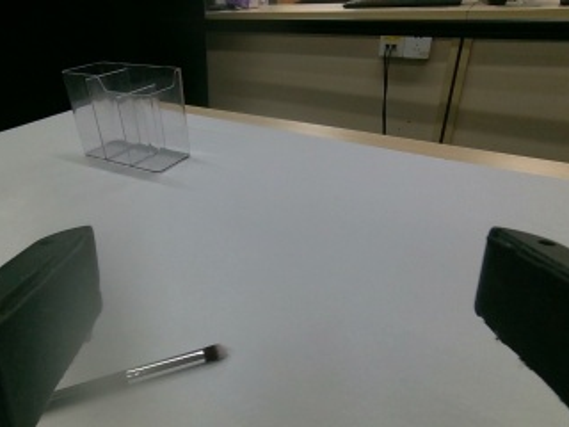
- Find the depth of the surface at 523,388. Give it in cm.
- about 19.6 cm
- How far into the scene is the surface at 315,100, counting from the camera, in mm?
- about 1607 mm
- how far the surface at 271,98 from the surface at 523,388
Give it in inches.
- about 63.3 in
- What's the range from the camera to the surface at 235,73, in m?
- about 1.701 m
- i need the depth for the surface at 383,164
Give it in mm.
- about 423 mm
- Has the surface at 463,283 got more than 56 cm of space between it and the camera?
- no
